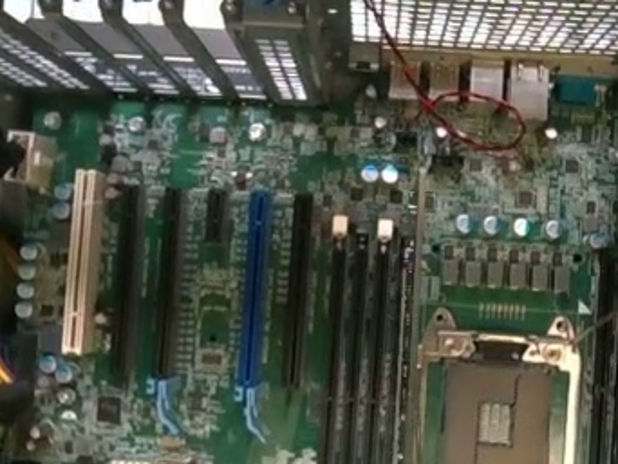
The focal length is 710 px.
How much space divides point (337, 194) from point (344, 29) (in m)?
0.081

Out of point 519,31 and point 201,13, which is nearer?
point 201,13

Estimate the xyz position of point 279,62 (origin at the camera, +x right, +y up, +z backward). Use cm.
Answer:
(-1.1, 6.5, -27.7)

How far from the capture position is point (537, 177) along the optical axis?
0.334m

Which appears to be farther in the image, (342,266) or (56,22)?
(342,266)

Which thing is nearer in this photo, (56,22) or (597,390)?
(56,22)

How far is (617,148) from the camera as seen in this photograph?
0.331m

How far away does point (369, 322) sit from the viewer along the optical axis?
1.092 ft

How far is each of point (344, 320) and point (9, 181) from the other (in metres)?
0.171

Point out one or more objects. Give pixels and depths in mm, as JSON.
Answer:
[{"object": "processor socket", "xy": [494, 419], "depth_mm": 326}]

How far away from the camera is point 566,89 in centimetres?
32.6

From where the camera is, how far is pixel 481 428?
0.326 metres

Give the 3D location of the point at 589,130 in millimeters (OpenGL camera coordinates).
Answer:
(134, 48, -333)

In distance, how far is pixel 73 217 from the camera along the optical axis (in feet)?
1.100

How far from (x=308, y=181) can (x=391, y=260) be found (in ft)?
0.181

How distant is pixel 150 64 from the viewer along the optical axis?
29.7 centimetres

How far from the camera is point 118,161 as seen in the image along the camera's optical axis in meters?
0.348

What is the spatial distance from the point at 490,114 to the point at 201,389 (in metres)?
0.190
